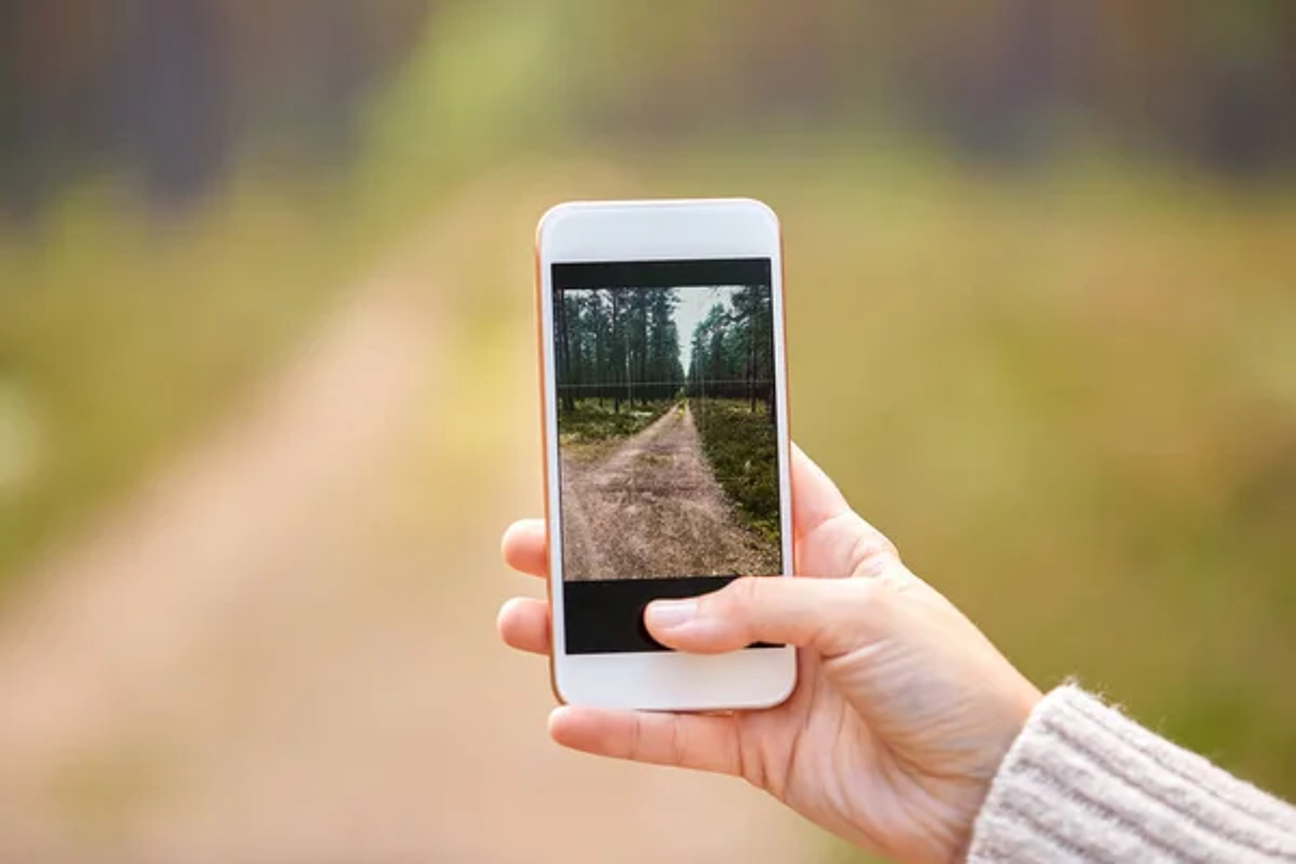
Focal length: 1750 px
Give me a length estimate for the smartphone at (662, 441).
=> 13.8 centimetres or so.
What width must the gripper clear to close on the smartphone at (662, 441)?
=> About 6.6 centimetres.
